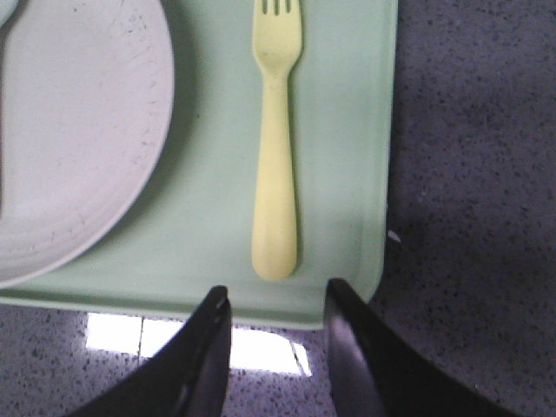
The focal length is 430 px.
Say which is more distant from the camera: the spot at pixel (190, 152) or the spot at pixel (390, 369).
spot at pixel (190, 152)
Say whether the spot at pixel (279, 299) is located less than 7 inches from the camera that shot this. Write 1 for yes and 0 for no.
0
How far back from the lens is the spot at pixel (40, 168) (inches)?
8.9
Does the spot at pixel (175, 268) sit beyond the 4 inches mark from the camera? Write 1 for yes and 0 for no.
1
